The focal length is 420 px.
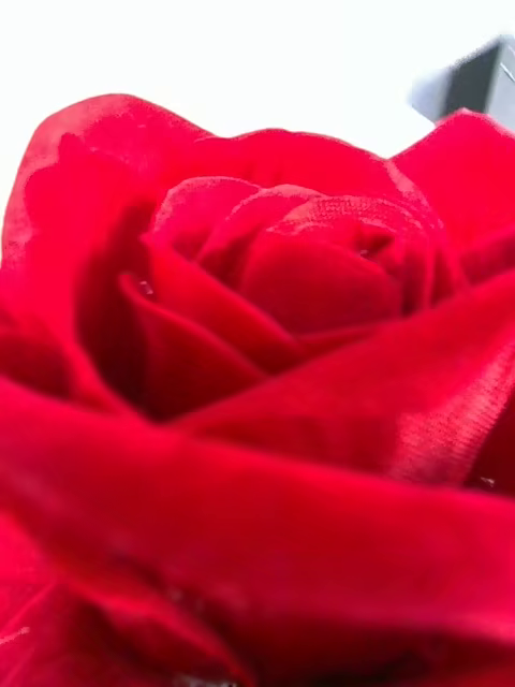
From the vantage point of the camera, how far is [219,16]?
25.0 cm

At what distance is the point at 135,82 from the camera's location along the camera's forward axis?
227mm

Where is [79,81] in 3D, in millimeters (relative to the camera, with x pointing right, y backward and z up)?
(-88, -212, 134)

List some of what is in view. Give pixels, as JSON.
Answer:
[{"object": "red rose", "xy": [259, 388]}]

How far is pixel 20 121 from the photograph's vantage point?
0.199 m

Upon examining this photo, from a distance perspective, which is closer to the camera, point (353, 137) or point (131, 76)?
point (131, 76)

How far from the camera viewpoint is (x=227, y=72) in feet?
0.834

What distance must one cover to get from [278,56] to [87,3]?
4.66 inches

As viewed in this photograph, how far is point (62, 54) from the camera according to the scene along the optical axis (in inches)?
8.18

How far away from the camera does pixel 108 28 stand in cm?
21.8

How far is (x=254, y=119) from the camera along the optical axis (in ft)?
0.871

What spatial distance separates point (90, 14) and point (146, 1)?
34mm

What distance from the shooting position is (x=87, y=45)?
21.3 centimetres

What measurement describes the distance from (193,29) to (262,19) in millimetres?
53

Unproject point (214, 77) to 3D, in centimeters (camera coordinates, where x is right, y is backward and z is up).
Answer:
(-2.3, -25.0, 16.0)
